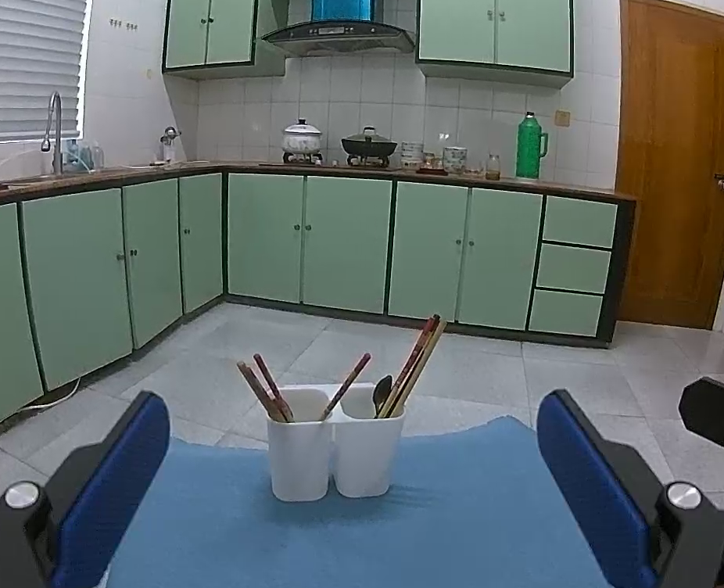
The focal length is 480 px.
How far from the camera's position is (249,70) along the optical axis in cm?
265.5

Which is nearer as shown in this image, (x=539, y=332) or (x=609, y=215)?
(x=609, y=215)

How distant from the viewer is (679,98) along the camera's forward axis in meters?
2.31

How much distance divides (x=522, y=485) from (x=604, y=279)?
1934mm

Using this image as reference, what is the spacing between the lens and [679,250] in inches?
101.13

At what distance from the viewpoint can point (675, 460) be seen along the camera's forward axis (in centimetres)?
134.9

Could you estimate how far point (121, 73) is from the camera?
7.341 feet

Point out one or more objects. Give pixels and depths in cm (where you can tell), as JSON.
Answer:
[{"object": "sink tap", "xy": [55, 131]}, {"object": "white two-compartment utensil holder", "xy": [343, 453], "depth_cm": 51.7}, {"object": "dark spoon", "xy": [381, 391], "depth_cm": 54.8}, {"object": "green flask", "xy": [530, 145], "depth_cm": 217.8}]

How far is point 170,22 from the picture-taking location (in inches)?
97.30

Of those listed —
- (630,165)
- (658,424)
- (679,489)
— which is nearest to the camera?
(679,489)

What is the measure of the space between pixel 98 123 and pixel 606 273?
273.5cm

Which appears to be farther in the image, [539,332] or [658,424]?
[539,332]

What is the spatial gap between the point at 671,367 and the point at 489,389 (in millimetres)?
1085

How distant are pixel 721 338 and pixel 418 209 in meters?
2.16

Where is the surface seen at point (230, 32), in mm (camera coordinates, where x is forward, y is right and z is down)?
(2412, -761, -1503)

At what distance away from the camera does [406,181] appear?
2.31 metres

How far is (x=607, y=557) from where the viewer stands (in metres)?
0.08

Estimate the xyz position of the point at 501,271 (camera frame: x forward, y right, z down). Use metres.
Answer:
(2.316, 0.691, -0.106)
